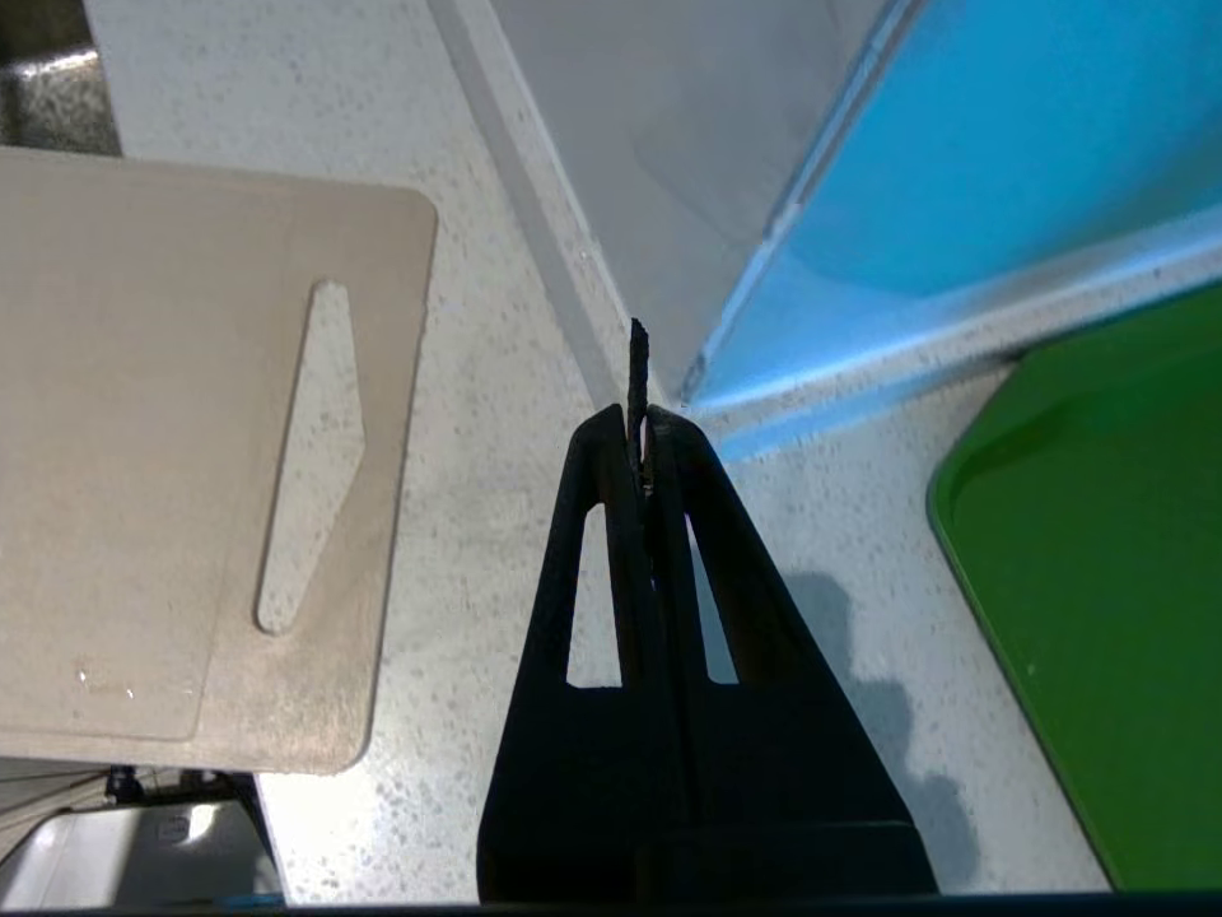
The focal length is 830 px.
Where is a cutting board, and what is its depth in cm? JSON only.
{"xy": [24, 310], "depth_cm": 34.2}
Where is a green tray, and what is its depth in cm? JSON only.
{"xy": [1155, 479], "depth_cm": 36.6}
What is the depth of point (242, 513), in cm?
32.6
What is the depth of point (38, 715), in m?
0.30
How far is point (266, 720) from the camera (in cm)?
30.3
